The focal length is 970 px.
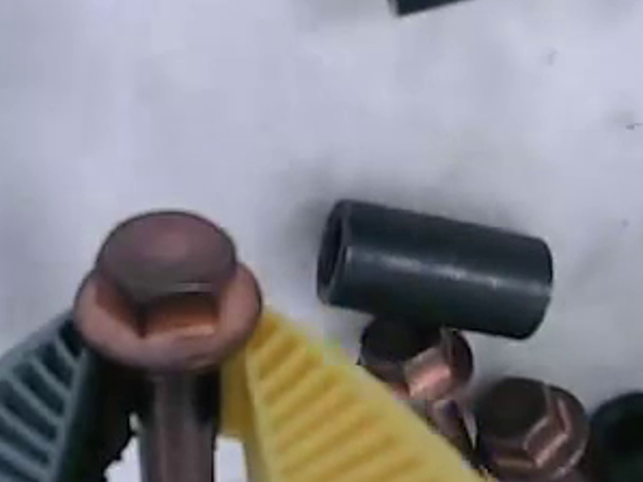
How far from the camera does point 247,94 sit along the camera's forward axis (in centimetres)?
14.9

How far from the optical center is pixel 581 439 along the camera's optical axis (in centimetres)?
17.6

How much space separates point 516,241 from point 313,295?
36 mm

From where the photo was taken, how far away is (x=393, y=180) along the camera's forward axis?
159 millimetres

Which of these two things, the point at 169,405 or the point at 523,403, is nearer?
the point at 169,405

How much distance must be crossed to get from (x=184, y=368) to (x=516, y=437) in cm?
8.3

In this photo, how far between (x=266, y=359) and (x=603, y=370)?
9.1 cm

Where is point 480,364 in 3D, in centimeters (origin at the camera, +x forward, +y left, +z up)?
(18.0, -2.8, -2.2)

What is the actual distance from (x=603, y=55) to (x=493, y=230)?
3.1 centimetres

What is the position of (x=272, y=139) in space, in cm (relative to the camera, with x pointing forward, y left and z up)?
(15.4, 0.8, 1.6)

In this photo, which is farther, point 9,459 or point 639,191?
point 639,191

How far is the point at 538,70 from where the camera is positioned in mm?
150

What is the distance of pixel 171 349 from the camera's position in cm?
10.7

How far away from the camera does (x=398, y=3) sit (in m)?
0.13

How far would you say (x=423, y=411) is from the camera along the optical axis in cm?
17.0

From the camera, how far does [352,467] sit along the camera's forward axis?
98 mm

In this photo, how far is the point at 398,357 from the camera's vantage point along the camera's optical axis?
0.534 feet

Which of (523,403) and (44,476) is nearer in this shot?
(44,476)

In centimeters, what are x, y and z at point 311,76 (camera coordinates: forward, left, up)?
(14.9, 0.1, 2.5)

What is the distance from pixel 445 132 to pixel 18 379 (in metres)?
0.08

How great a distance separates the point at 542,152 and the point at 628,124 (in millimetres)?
13
